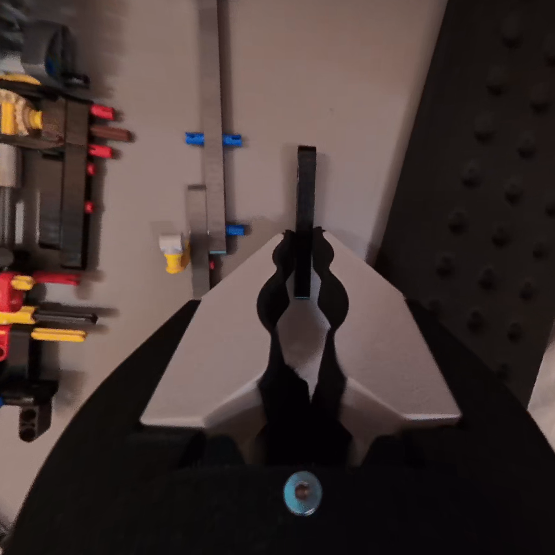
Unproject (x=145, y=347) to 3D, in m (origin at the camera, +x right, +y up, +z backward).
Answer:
(-0.033, -0.018, -0.085)

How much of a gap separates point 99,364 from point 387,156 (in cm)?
17.1

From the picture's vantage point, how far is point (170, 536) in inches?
1.87

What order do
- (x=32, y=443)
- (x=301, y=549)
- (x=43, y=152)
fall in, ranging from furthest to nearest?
1. (x=32, y=443)
2. (x=43, y=152)
3. (x=301, y=549)

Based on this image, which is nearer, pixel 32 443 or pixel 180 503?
pixel 180 503

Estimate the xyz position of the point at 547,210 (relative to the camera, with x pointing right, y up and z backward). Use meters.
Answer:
(0.132, 0.033, -0.142)

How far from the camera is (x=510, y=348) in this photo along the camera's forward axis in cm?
14.9

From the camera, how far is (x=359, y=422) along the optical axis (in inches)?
2.71

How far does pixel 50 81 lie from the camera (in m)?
0.129

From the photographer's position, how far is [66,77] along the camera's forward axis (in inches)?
5.17

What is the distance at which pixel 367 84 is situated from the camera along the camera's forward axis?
14.9cm

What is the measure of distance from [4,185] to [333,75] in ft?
0.482

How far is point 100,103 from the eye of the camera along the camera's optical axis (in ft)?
0.470

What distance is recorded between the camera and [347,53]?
147 mm

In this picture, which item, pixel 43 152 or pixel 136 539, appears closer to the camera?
pixel 136 539

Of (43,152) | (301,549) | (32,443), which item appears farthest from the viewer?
(32,443)

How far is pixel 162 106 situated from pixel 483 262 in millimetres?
164

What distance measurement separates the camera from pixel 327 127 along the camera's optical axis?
15.0 cm

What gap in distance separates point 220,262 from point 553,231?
0.164m

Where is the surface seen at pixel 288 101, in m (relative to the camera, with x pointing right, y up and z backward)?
(0.006, 0.083, -0.148)

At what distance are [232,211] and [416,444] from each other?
12.2 cm

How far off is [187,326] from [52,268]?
95mm
